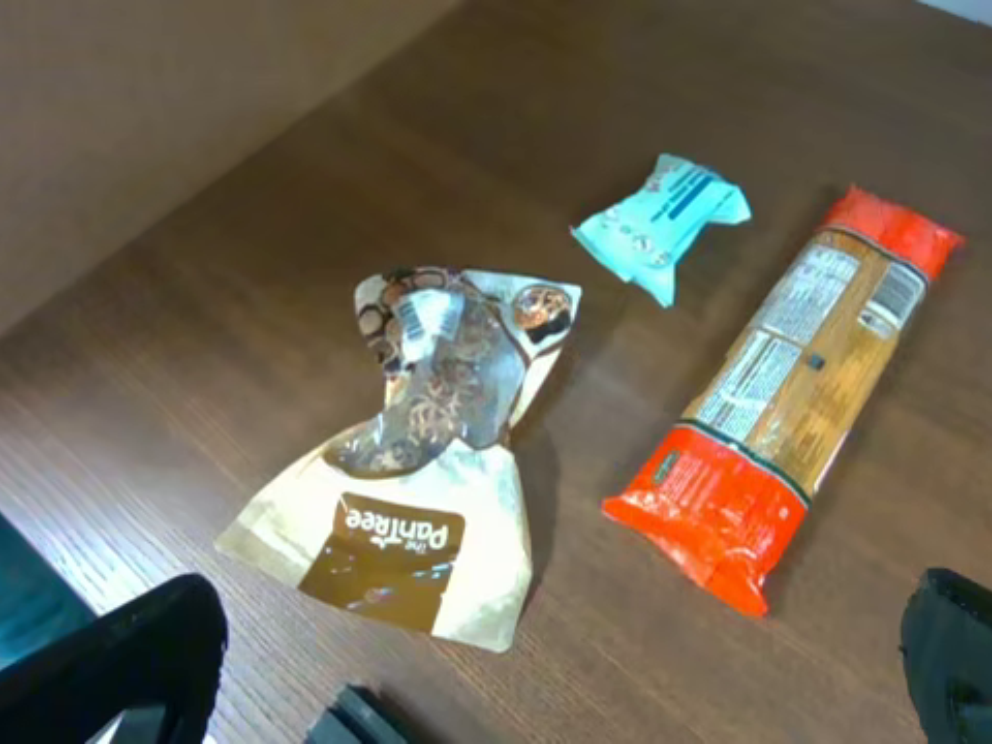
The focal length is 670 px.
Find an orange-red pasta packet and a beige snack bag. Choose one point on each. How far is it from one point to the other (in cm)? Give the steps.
Orange-red pasta packet: at (798, 383), depth ≈ 38.9 cm
Beige snack bag: at (426, 486), depth ≈ 35.9 cm
Gap across the image ≈ 21.6 cm
Depth gap = 38.9 - 35.9 = 3.0 cm
Straight-line distance = √(gap across the image² + depth gap²) = √(21.6² + 3.0²) = 21.8 cm
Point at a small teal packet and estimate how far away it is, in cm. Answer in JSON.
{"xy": [658, 220], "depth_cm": 43.7}
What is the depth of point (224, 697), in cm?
33.6
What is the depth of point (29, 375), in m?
0.431
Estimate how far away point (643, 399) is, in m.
0.420
